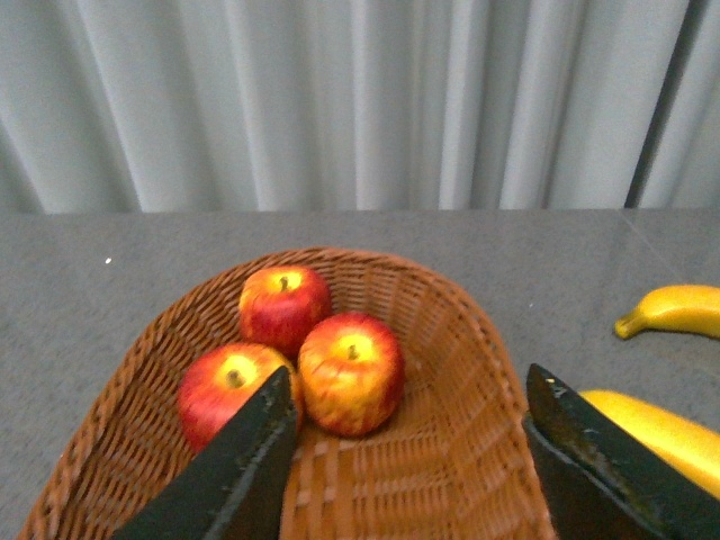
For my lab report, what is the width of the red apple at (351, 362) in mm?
61
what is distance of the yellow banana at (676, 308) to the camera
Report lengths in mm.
372
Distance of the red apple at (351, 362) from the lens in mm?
262
